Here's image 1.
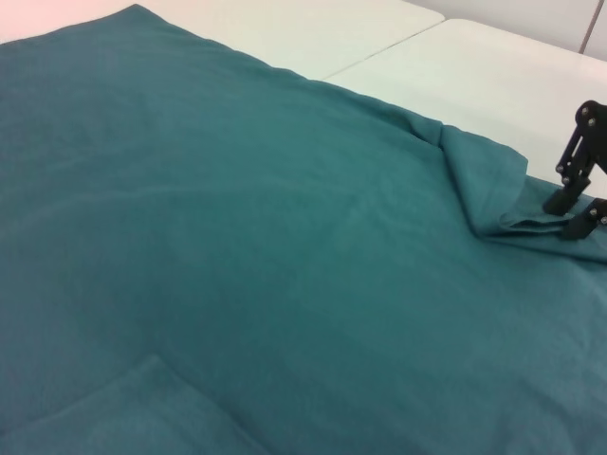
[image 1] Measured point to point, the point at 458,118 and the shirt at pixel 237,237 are twenty-nine centimetres apart.
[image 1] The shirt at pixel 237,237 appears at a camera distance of forty centimetres.
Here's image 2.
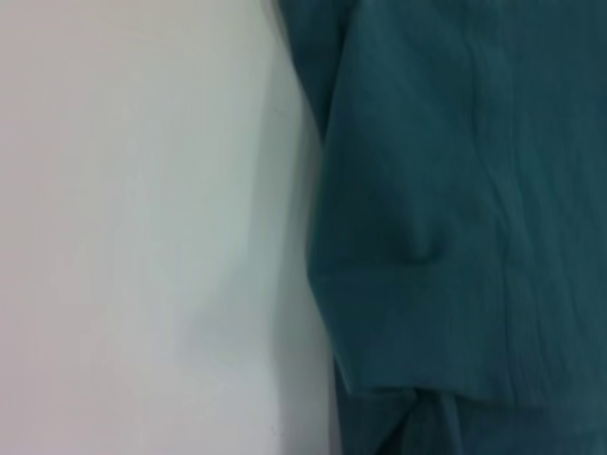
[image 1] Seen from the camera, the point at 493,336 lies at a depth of thirty-four centimetres.
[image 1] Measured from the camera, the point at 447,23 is eighty centimetres away.
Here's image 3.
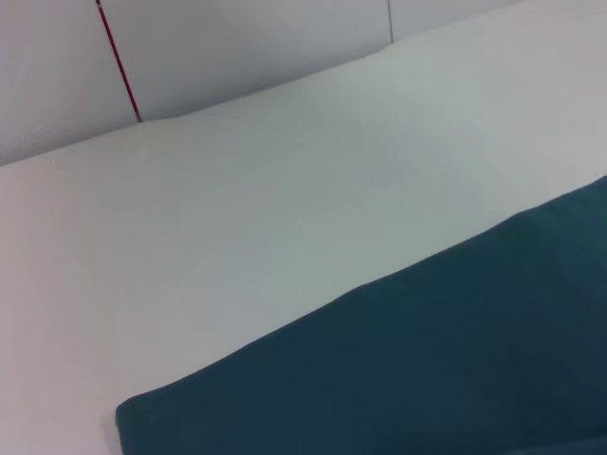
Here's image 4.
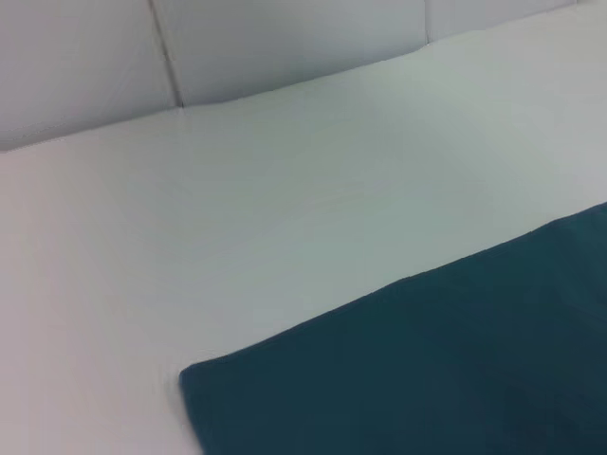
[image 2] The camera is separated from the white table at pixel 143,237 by eighteen centimetres.
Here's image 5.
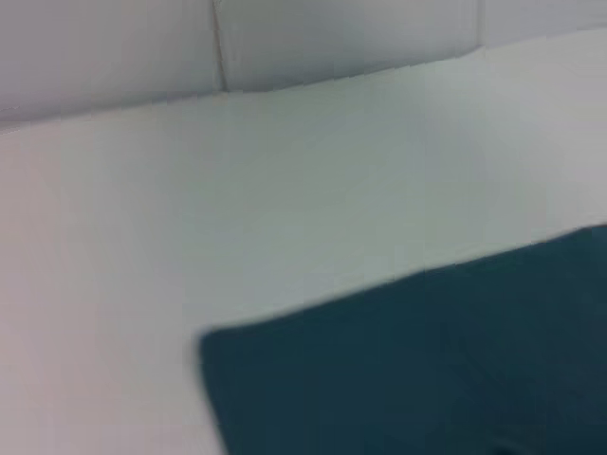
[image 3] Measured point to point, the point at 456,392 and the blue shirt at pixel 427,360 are three centimetres apart.
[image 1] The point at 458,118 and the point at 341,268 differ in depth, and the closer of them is the point at 341,268.
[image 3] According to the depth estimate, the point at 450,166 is fifty-three centimetres from the camera.
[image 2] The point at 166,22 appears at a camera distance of twenty centimetres.
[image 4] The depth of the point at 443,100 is seventy-one centimetres.
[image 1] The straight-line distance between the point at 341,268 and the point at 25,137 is twenty-nine centimetres.
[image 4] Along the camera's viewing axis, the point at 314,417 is thirty-four centimetres out.
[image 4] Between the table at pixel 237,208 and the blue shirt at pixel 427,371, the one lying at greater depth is the table.
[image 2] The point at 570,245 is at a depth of twenty-six centimetres.
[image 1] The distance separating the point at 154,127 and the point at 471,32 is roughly forty-eight centimetres.
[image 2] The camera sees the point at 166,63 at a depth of twenty centimetres.
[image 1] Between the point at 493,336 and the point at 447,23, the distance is fifty-eight centimetres.
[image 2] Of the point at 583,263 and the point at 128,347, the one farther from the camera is the point at 583,263.
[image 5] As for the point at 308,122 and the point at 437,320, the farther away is the point at 308,122.
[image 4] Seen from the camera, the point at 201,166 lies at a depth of sixty-five centimetres.
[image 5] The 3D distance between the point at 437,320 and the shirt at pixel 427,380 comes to five centimetres.
